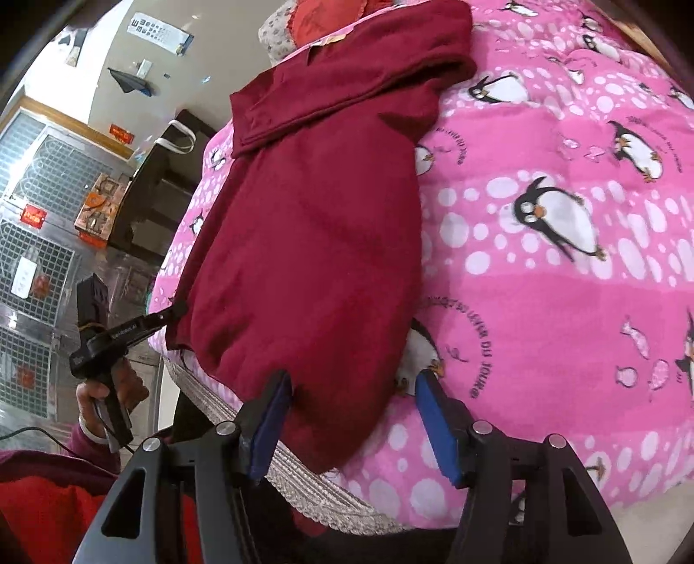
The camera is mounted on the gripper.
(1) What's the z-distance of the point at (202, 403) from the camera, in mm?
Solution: 244 millimetres
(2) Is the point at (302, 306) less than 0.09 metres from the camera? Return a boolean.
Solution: false
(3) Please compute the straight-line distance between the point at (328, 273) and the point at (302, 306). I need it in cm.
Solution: 2.5 centimetres
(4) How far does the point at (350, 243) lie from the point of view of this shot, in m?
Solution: 0.153 metres
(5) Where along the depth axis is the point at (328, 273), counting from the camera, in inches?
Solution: 6.1 inches
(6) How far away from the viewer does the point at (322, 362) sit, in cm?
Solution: 13.2 centimetres
